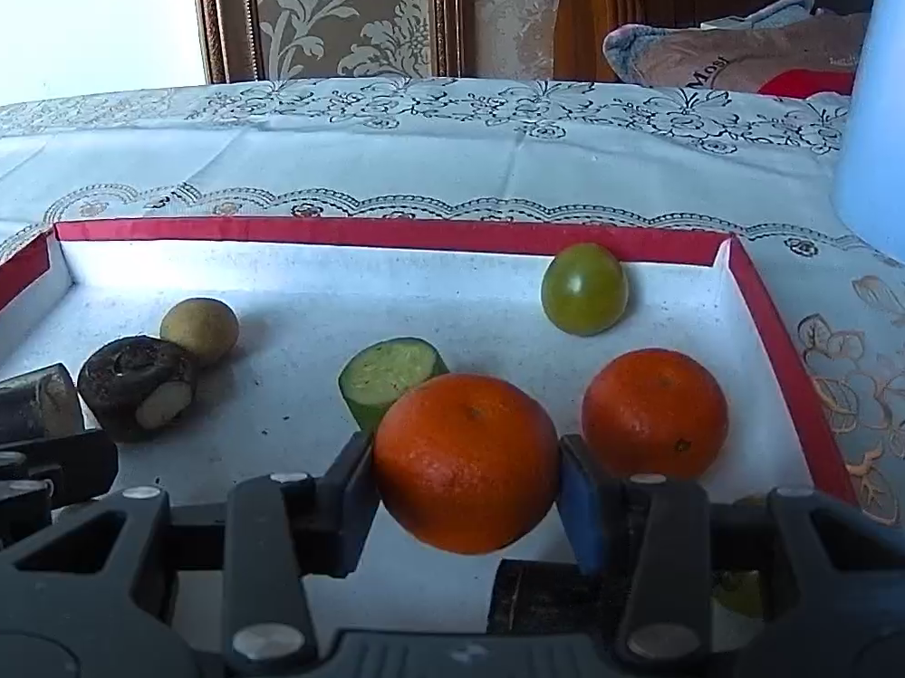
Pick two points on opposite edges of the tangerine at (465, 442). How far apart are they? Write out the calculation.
True size: about 3.5 cm
Opposite edges: (465, 374), (465, 553)
Apparent size = 553 - 374 = 179 px
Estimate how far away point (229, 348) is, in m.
0.25
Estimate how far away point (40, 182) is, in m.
0.44
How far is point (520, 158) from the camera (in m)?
0.42
